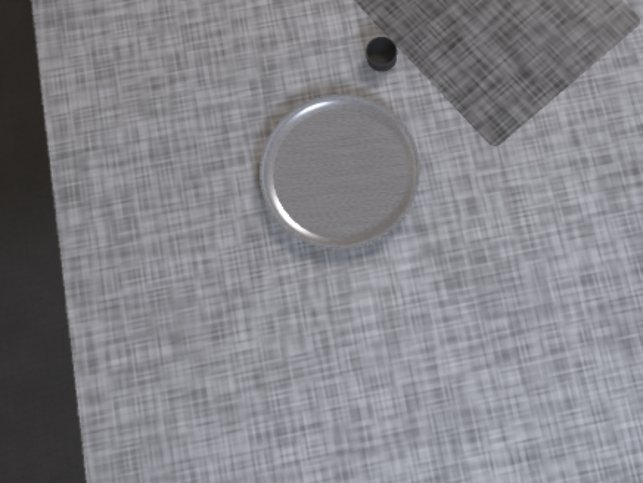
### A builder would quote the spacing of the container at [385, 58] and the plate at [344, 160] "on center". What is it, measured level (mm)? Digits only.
130

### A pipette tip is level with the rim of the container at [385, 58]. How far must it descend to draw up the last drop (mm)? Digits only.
15

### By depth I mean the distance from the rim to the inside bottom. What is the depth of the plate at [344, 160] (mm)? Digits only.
10

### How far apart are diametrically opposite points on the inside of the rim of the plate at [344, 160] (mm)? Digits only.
153

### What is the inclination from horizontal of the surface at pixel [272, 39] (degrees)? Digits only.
0

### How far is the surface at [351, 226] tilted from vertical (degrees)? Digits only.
90

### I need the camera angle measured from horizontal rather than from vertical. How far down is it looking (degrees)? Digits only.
78

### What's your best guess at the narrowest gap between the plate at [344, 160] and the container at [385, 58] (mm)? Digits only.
35

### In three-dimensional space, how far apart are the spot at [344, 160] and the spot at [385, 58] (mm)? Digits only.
117

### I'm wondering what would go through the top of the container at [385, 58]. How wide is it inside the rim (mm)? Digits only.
29

